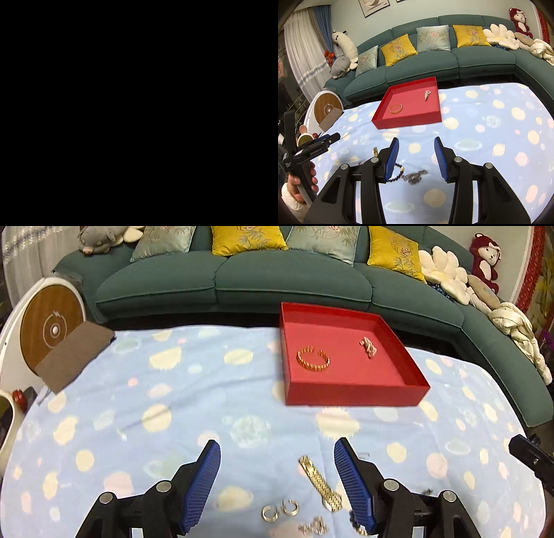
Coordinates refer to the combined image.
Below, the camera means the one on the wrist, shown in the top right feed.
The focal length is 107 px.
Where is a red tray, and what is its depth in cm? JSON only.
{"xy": [407, 123], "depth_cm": 34.1}
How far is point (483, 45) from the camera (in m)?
0.845
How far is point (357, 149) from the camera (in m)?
0.336
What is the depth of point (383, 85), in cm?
102.7
